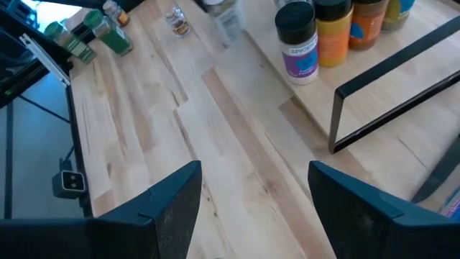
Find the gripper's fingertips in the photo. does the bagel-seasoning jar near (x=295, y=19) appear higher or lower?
higher

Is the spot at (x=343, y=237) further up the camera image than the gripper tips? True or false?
false

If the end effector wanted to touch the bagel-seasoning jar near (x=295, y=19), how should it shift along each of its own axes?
2.2 inches right / 3.2 inches up / 7.4 inches forward

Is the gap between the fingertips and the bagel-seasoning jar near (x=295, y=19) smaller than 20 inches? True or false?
true

